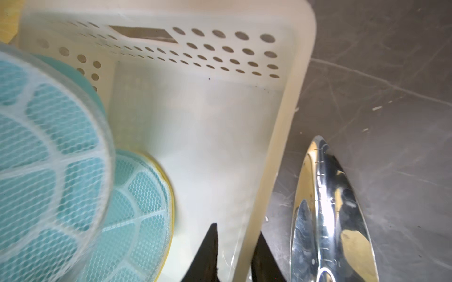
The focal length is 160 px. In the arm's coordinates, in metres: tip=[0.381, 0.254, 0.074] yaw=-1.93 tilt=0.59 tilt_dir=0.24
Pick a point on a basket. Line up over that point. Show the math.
Basket: pixel (195, 119)
Where the gripper would land: (253, 199)
Gap right in the picture ≈ -0.062 m
Gap up in the picture ≈ 0.073 m
Picture right, in the arm's axes = (cos(yaw), sin(yaw)) = (cos(-1.93), sin(-1.93)) = (-0.352, -0.936)
Picture up, in the arm's axes = (-sin(yaw), cos(yaw)) = (0.936, -0.352)
Move = gap right × picture right + gap up × picture up = -0.062 × (-0.352, -0.936) + 0.073 × (0.936, -0.352) = (0.090, 0.032) m
Goal = tip + move = (0.381, 0.254) + (0.090, 0.032) = (0.471, 0.286) m
Distance to move = √(0.090² + 0.032²) = 0.096 m
Lined up already (within 0.02 m)? 0.096 ≥ 0.02, so no
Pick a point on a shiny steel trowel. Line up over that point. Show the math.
Shiny steel trowel: pixel (332, 253)
Where the gripper would land: (253, 199)
Gap right in the picture ≈ 0.063 m
Gap up in the picture ≈ -0.028 m
Picture right, in the arm's axes = (cos(yaw), sin(yaw)) = (cos(-1.93), sin(-1.93)) = (-0.352, -0.936)
Picture up, in the arm's axes = (-sin(yaw), cos(yaw)) = (0.936, -0.352)
Move = gap right × picture right + gap up × picture up = 0.063 × (-0.352, -0.936) + (-0.028) × (0.936, -0.352) = (-0.048, -0.049) m
Goal = tip + move = (0.381, 0.254) + (-0.048, -0.049) = (0.333, 0.205) m
Distance to move = √((-0.048)² + (-0.049)²) = 0.069 m
Lined up already (within 0.02 m)? 0.069 ≥ 0.02, so no
